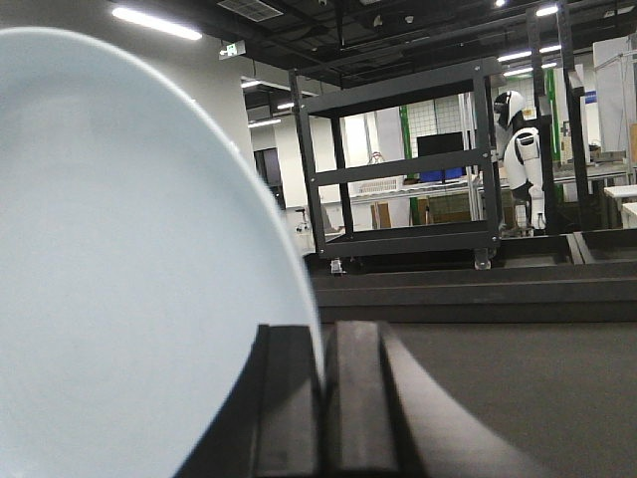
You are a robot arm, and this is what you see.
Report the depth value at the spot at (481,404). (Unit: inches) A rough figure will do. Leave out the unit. 28
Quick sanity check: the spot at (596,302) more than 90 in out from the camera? Nope.
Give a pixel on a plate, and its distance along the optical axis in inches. (130,280), 6 in
